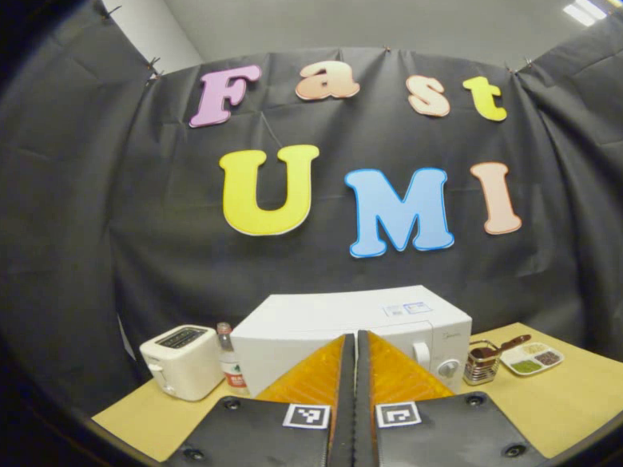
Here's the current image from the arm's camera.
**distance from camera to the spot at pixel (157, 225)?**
80.2 cm

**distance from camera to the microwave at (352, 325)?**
42.2 cm

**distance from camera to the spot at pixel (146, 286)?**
77.8 cm

